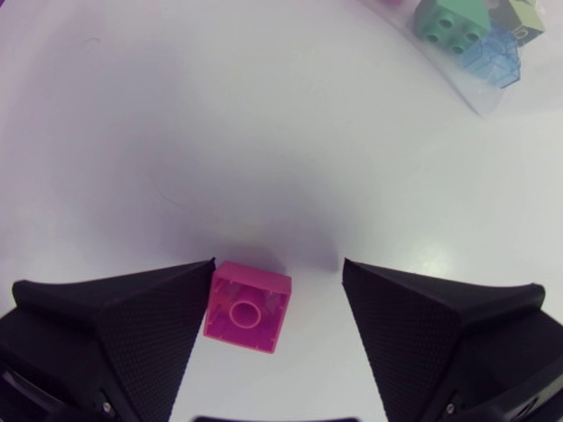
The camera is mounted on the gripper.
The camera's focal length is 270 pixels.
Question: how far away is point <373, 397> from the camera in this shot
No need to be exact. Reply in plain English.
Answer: Depth: 13 centimetres.

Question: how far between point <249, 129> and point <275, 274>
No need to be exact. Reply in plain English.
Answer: Somewhere around 7 centimetres.

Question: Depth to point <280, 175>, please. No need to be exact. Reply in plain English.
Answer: Estimated at 12 centimetres.

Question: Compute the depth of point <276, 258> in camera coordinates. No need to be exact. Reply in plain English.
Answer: Somewhere near 12 centimetres.

